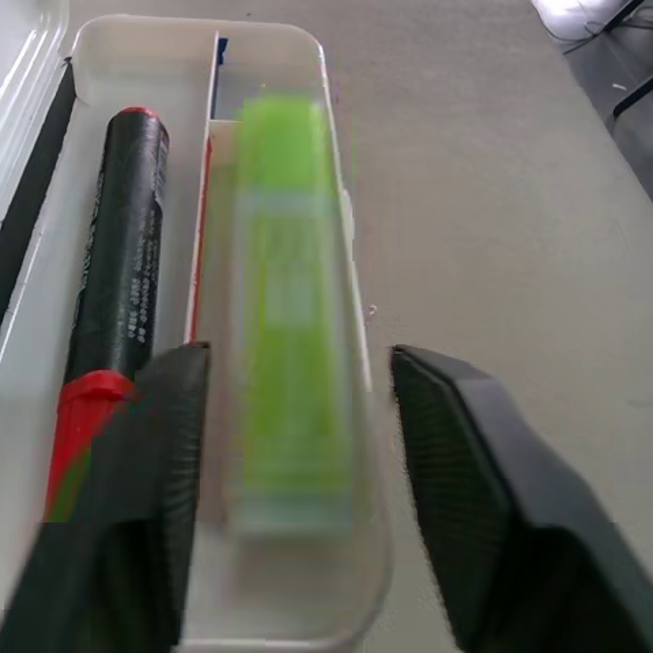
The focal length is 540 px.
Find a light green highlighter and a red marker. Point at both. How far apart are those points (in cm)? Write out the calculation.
Light green highlighter: at (290, 312), depth ≈ 11.8 cm
Red marker: at (120, 257), depth ≈ 12.5 cm
Gap in the image plane ≈ 4.1 cm
Depth gap = 12.5 − 11.8 = 0.7 cm
Total distance = √(gap in the image plane² + depth gap²) = √(4.1² + 0.7²) = 4.2 cm
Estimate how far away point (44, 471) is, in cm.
11.2
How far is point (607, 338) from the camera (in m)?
0.140
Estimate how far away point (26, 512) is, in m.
0.107
